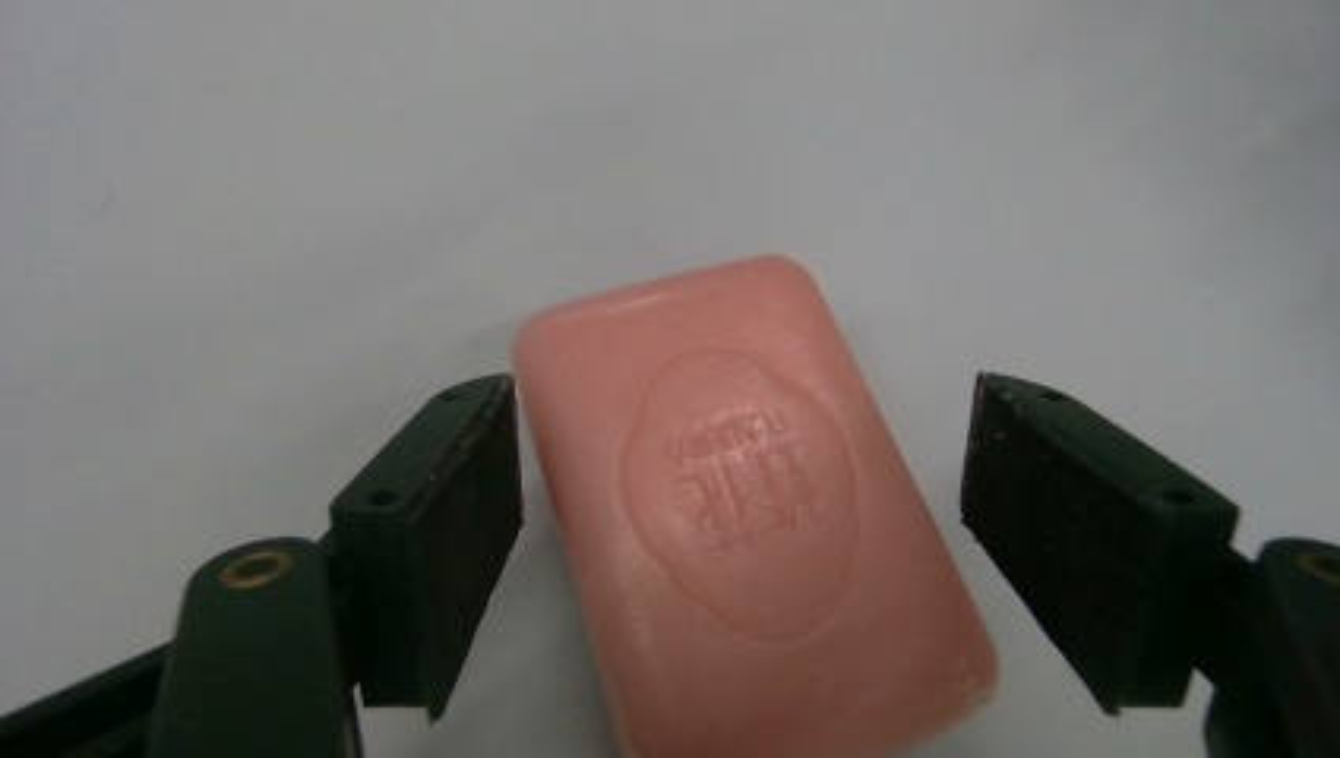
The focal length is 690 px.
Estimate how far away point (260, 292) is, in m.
0.138
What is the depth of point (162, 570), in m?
0.115
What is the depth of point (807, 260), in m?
0.148
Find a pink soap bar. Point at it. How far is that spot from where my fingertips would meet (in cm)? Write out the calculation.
Where the fingertips would meet: pixel (728, 424), depth ≈ 11.4 cm
Pink soap bar: pixel (794, 642), depth ≈ 8.8 cm
Forward = object depth - fingertip depth = 8.8 - 11.4 = -2.6 cm
Right of the fingertips ≈ 0.6 cm
Down from the fingertips ≈ 2.7 cm
Total distance = √(forward² + right² + down²) = √((-2.6)² + 0.6² + 2.7²) = 3.8 cm
